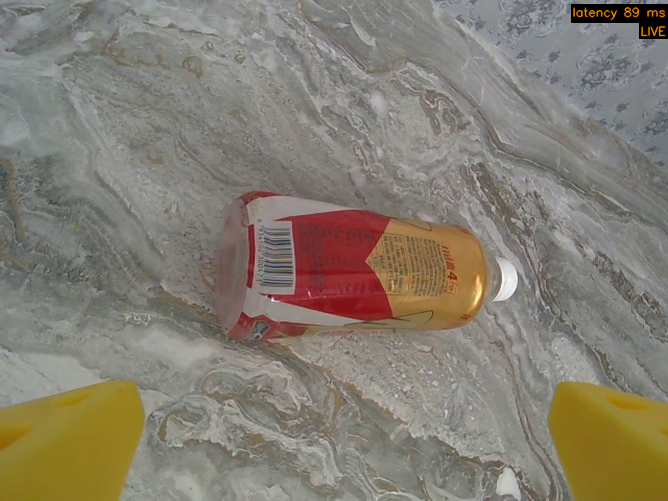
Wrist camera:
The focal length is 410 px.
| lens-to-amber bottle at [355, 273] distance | 188 mm. |
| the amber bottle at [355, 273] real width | 60 mm. |
